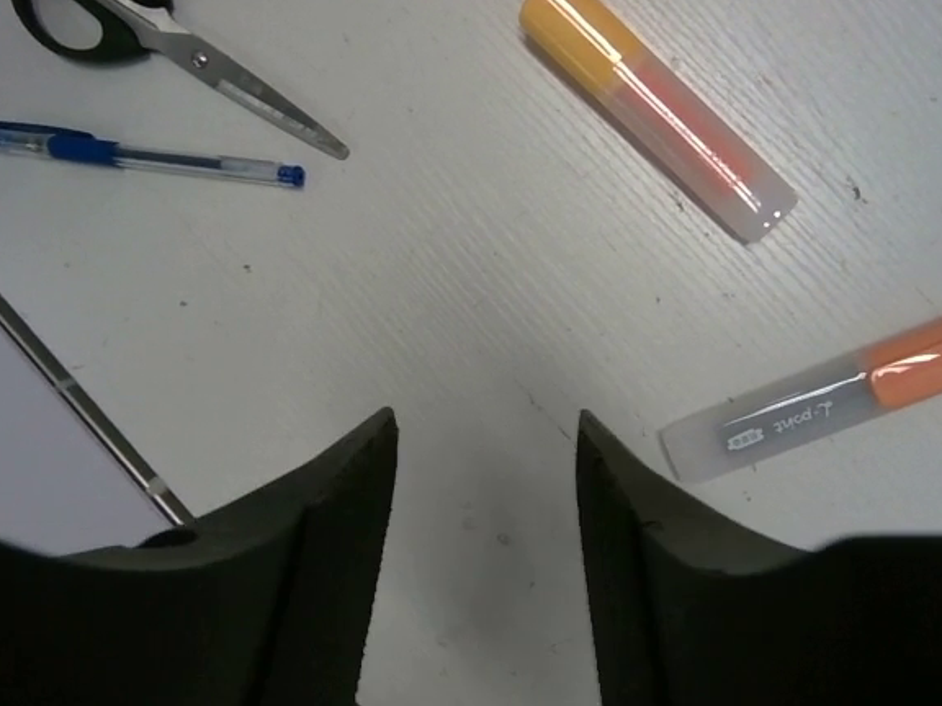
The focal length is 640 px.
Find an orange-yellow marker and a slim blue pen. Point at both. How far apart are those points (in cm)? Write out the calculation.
Orange-yellow marker: at (565, 17), depth ≈ 21.8 cm
Slim blue pen: at (12, 138), depth ≈ 27.5 cm
Offset in the image plane ≈ 23.6 cm
Depth offset = 27.5 - 21.8 = 5.7 cm
Distance = √(offset in the image plane² + depth offset²) = √(23.6² + 5.7²) = 24.3 cm
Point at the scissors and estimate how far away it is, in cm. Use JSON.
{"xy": [131, 4], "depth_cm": 26.0}
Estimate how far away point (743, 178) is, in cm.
21.9
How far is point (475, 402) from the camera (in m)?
0.259
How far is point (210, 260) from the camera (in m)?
0.272
